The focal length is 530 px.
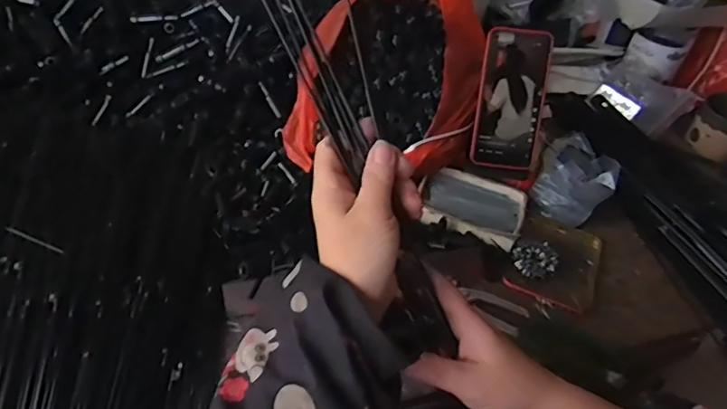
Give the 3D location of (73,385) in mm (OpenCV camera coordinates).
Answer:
(-253, 158, 466)

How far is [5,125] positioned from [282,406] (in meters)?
0.529

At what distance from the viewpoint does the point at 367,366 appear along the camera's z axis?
0.321 m

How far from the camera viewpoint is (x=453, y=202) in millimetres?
668

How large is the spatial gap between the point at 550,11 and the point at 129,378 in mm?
795

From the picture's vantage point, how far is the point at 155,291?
53.3 centimetres

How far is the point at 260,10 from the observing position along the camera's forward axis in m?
0.837

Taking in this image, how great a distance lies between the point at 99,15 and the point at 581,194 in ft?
2.303

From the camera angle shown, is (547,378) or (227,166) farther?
(227,166)

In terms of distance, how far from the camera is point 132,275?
0.537 m

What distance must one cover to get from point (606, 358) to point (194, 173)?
19.54 inches

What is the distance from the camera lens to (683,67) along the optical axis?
0.912 meters

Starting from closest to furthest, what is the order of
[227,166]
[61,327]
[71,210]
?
[61,327], [71,210], [227,166]

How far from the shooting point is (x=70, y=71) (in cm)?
72.3

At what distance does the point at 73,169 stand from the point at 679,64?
938 millimetres

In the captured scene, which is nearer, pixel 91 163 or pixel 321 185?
pixel 321 185

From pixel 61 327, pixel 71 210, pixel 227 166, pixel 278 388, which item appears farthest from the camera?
pixel 227 166

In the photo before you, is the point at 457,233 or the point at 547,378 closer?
the point at 547,378

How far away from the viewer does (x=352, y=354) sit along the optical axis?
1.013 feet

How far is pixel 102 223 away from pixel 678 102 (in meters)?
0.834

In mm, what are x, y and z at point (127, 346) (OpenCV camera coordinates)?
(-219, 131, 495)

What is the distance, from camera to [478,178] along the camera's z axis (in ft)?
2.236

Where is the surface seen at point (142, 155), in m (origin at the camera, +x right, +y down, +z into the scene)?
(-0.267, -0.059, 0.643)
